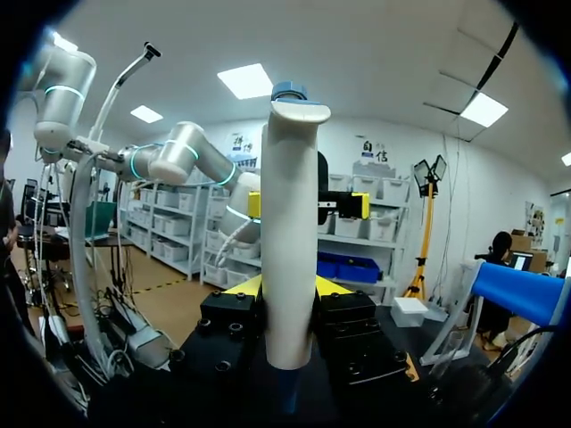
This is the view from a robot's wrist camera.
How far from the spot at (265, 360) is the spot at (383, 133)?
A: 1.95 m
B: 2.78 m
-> B: 2.78 m
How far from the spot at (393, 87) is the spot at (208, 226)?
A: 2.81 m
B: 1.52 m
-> A: 2.81 m
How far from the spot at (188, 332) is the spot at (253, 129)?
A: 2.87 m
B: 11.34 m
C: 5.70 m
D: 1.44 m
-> A: 2.87 m
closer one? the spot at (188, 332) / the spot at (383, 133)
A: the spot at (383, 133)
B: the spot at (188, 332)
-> B: the spot at (188, 332)
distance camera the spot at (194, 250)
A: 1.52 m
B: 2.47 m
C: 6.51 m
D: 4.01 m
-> B: 2.47 m
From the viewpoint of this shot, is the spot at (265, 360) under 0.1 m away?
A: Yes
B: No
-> B: No
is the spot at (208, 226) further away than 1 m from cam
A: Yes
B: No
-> A: Yes
